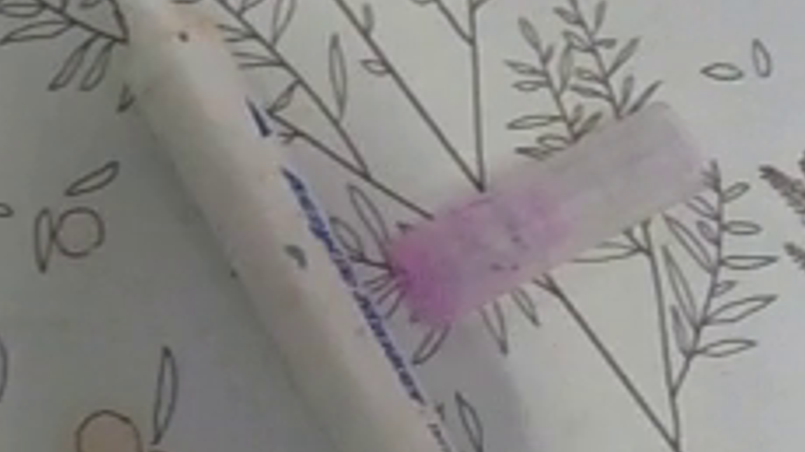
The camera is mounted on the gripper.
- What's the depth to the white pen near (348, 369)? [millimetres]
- 173 millimetres
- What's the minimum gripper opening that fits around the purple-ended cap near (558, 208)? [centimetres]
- 1.3 centimetres
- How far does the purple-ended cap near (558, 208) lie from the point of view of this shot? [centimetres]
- 16.7 centimetres
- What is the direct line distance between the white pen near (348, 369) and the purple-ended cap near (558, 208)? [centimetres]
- 3.3 centimetres
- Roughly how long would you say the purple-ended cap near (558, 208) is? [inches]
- 1.5 inches
